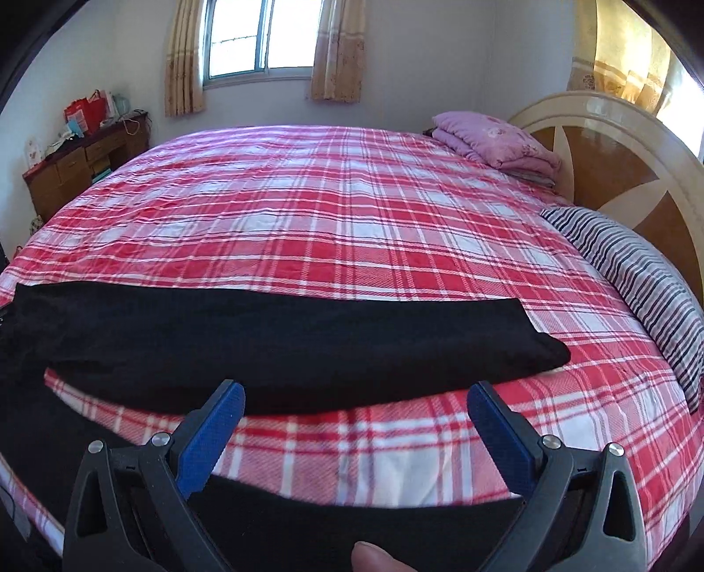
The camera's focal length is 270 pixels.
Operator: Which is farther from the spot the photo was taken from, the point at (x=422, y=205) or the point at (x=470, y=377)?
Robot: The point at (x=422, y=205).
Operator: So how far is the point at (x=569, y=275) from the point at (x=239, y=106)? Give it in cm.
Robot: Around 235.5 cm.
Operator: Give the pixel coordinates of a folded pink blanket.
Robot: (x=493, y=141)
